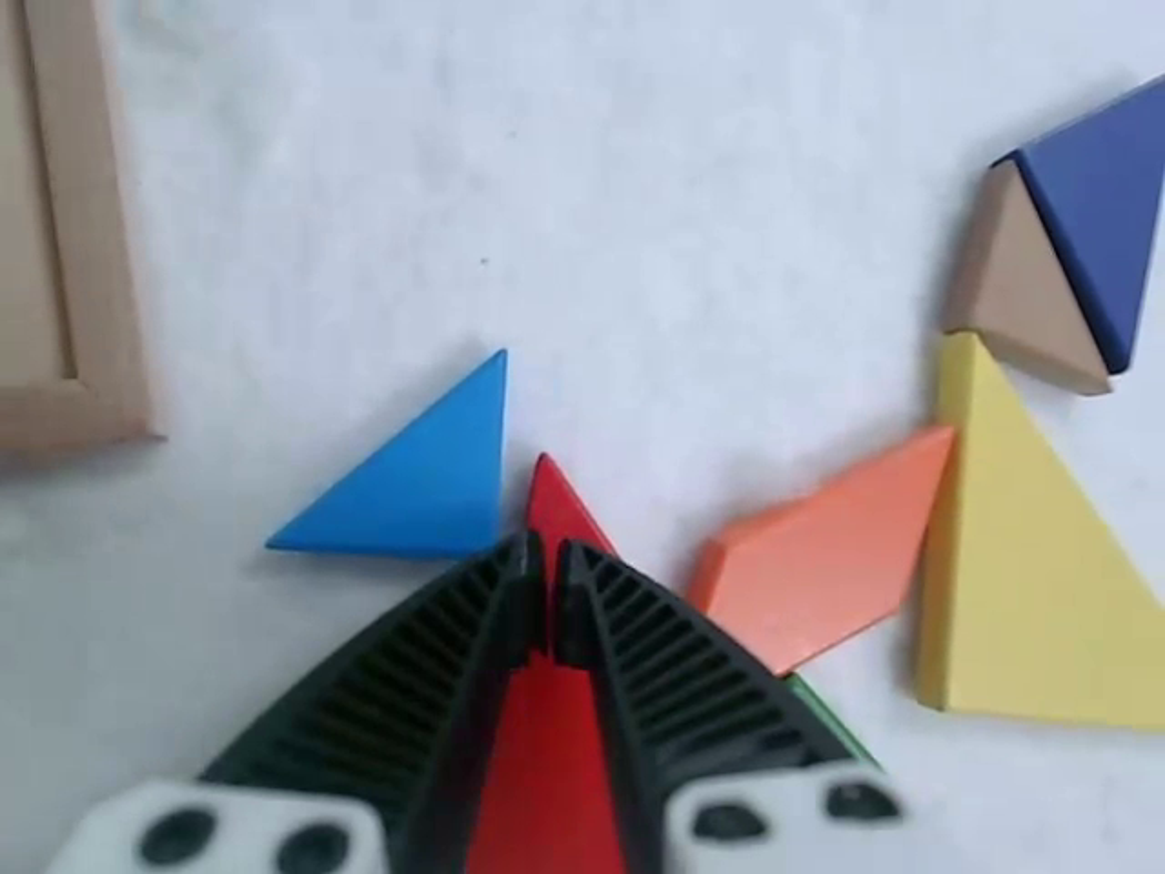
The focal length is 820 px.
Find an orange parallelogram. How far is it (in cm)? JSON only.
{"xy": [820, 548], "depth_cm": 13.8}
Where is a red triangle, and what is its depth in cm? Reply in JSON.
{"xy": [550, 497], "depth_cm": 13.3}
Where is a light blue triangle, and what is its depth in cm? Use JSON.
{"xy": [410, 494], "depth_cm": 12.6}
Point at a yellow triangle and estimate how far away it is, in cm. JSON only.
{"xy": [1020, 567], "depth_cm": 14.5}
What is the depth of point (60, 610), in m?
0.125
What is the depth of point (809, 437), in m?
0.148
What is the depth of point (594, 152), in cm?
14.4
